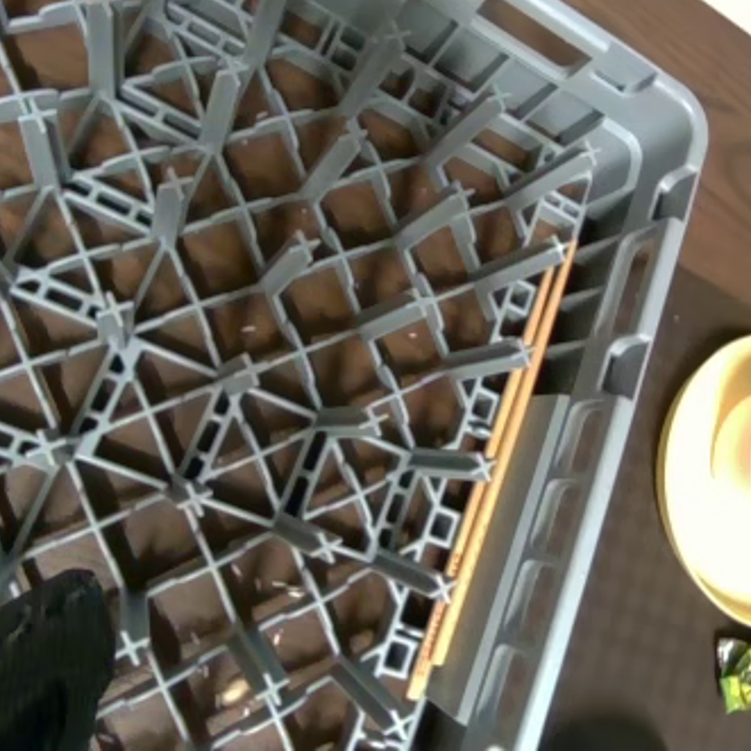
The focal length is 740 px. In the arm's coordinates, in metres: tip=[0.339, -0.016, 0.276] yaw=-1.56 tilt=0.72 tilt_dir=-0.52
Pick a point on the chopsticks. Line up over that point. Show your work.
Chopsticks: at (495, 479)
Spot straight below the gripper: (192, 496)
Gap right in the image ~ 0.149 m
Gap up in the image ~ 0.008 m
Image right, in the arm's axes = (cos(yaw), sin(yaw)) = (cos(-1.56), sin(-1.56)) = (0.011, -1.000)
Image up, in the arm's axes = (-sin(yaw), cos(yaw)) = (1.000, 0.011)
Move = gap right * image right + gap up * image up = 0.149 * (0.011, -1.000) + 0.008 * (1.000, 0.011) = (0.010, -0.149) m
Goal = tip + move = (0.339, -0.016) + (0.010, -0.149) = (0.349, -0.165) m
Length of the move = sqrt(0.010**2 + (-0.149)**2) = 0.149 m
Lined up before the move (within 0.02 m)? 0.149 >= 0.02, so no
